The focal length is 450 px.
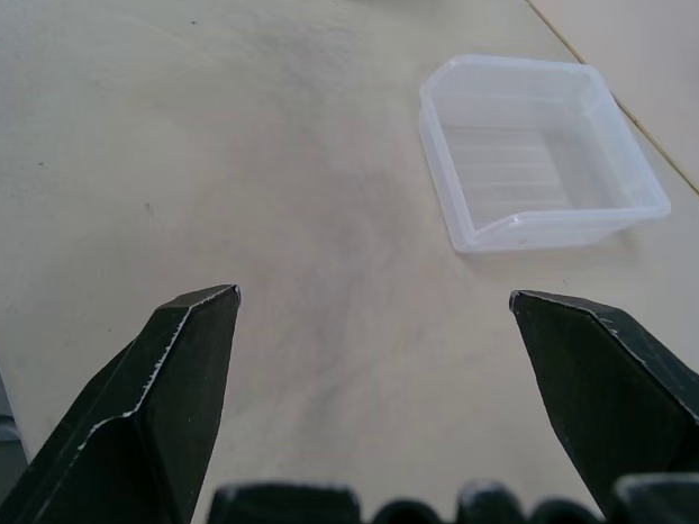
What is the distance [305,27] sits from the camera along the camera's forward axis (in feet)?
0.886

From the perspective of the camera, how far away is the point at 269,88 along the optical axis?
0.786ft

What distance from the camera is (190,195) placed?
19.6cm

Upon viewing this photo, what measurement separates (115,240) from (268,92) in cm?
11.5

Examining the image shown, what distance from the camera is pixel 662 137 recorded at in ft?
1.031

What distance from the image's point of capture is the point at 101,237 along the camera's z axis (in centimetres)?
17.6

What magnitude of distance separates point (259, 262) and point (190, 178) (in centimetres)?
5.2

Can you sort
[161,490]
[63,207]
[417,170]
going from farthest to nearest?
[417,170], [63,207], [161,490]

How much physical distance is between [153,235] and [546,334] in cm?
15.5

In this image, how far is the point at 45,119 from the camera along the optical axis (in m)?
0.193

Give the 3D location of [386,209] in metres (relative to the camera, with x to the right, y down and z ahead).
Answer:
(0.018, -0.026, 0.224)

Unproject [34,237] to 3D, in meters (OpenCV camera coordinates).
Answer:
(-0.123, -0.009, 0.168)

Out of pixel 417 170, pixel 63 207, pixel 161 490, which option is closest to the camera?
pixel 161 490

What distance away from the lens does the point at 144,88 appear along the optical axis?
0.216 metres

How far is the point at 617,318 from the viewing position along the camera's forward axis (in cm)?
7.3

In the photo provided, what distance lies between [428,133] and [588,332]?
18.4 centimetres

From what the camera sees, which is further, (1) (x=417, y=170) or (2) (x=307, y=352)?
(1) (x=417, y=170)

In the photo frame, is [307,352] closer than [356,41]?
Yes

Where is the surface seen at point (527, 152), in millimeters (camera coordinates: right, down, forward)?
(110, -68, 274)

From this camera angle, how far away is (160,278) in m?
0.175

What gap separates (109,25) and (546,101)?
0.250 metres

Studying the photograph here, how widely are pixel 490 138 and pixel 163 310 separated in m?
0.242
